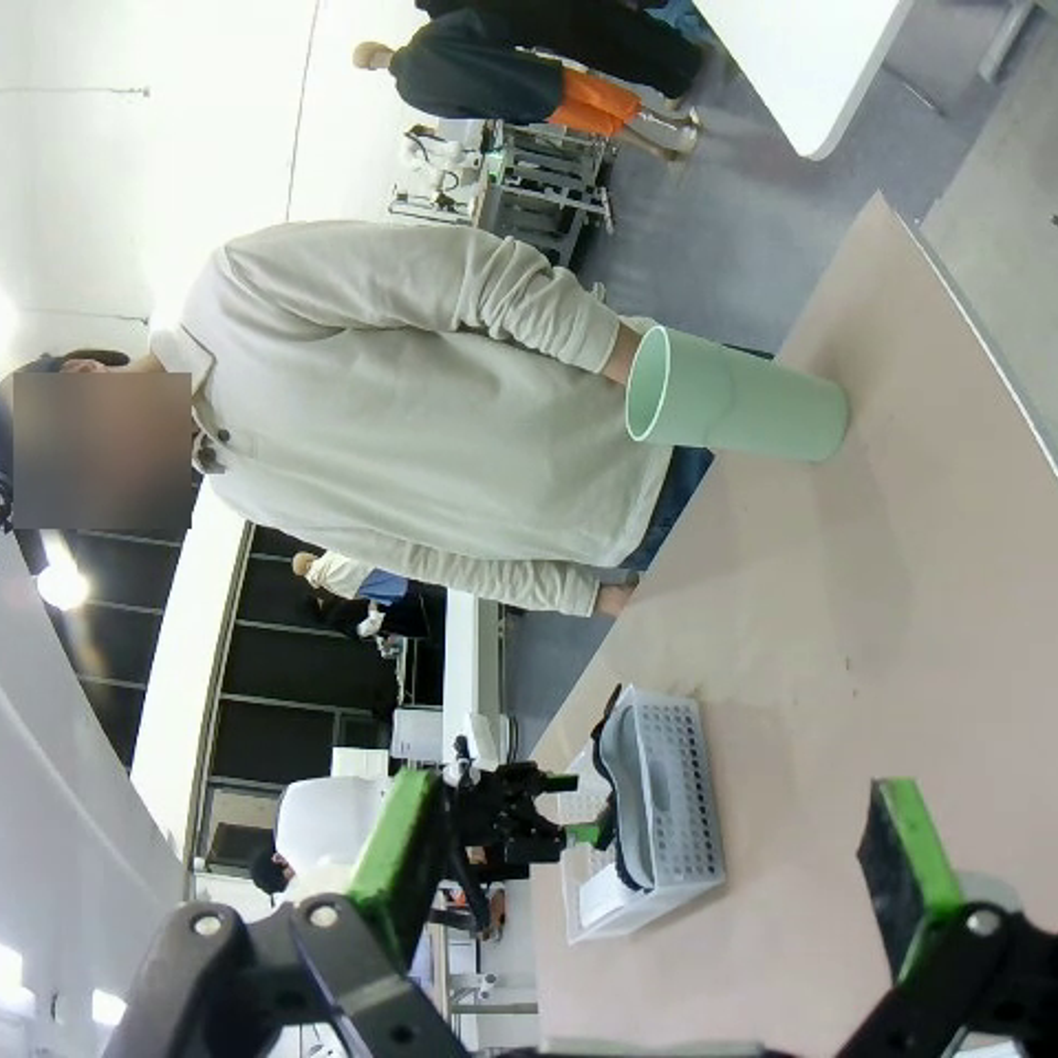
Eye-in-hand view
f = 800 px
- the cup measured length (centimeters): 17.2
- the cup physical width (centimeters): 7.2
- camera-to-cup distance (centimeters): 56.2
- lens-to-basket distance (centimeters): 70.0
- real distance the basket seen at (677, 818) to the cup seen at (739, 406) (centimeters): 37.7
